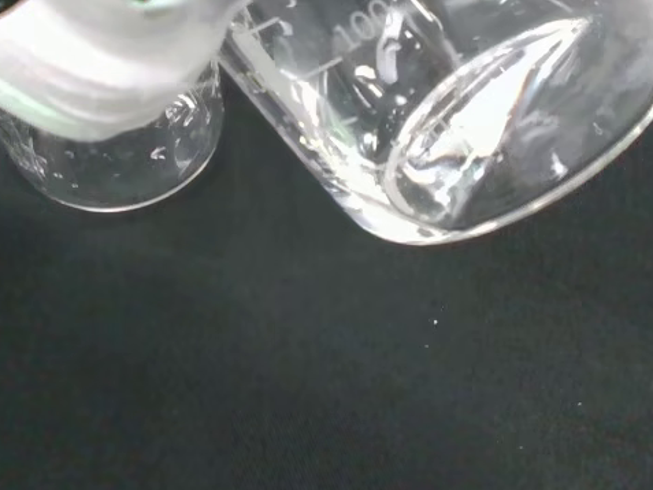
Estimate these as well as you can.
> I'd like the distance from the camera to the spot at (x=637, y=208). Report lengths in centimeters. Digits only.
24.5
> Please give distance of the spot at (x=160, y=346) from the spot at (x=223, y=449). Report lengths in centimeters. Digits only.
3.2
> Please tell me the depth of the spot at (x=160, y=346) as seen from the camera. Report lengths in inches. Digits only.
8.7
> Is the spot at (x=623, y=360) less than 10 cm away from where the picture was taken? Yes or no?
No
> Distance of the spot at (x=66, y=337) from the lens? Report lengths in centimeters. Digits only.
22.1
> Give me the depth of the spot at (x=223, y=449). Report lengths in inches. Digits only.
8.2
